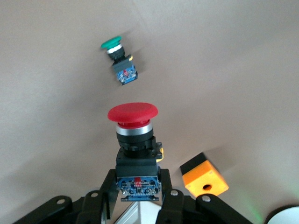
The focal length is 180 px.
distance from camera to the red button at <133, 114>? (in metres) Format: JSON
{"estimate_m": 0.138}

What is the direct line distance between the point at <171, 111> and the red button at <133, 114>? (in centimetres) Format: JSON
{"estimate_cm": 26.0}

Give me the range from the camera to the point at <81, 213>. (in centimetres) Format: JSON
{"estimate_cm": 9.3}

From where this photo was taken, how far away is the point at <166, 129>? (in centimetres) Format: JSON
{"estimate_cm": 40.9}

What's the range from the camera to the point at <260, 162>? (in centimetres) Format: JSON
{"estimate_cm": 46.9}

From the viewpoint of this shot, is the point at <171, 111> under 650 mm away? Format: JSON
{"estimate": true}

